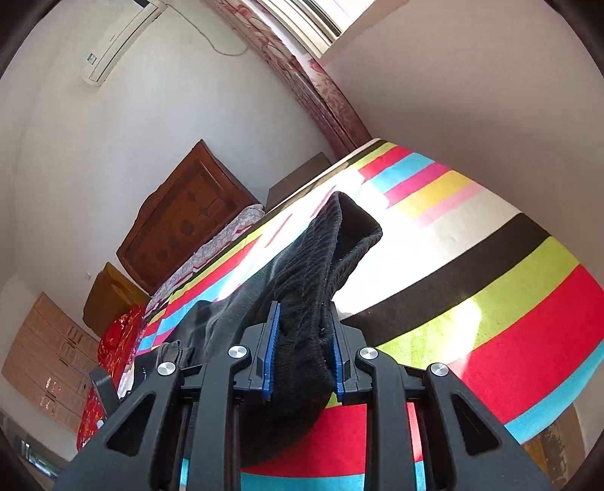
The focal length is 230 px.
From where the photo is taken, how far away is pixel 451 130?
384 millimetres

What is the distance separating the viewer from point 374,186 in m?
0.344

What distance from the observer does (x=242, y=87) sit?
4.012ft

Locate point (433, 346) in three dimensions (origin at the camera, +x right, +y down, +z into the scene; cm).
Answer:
(9.7, 7.3, 14.5)

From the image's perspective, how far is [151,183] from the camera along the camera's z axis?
1.511m

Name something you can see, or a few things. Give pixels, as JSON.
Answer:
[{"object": "striped blanket", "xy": [509, 302]}]

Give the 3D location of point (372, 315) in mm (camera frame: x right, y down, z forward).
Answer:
(63, 60, 203)

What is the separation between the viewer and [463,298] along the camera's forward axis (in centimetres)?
15.2

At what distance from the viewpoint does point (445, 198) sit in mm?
230

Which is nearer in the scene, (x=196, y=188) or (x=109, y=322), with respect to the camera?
(x=196, y=188)

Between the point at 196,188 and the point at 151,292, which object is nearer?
the point at 196,188

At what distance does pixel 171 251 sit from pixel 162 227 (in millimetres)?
223

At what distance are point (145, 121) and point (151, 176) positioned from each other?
0.449 metres

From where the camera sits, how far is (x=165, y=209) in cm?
156.9

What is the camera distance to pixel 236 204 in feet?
5.124

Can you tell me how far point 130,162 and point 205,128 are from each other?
72.7 centimetres

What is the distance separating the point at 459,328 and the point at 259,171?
5.264 ft

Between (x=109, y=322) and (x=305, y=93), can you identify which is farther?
(x=109, y=322)
